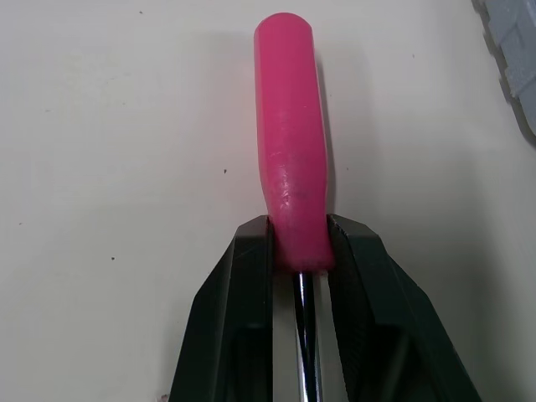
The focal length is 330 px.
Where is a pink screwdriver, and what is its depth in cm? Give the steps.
Position in the image: (293, 163)
Edges: (268, 209), (325, 205)
Span in pixels = √((325 - 268)² + (209 - 205)²) = 57 px
Physical span ≈ 1.6 cm
Distance = focal length · physical span / span in pixels = 330 · 1.6 / 57 = 9.3 cm
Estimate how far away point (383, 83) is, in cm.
12.5
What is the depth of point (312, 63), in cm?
10.6
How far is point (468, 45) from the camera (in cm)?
13.5
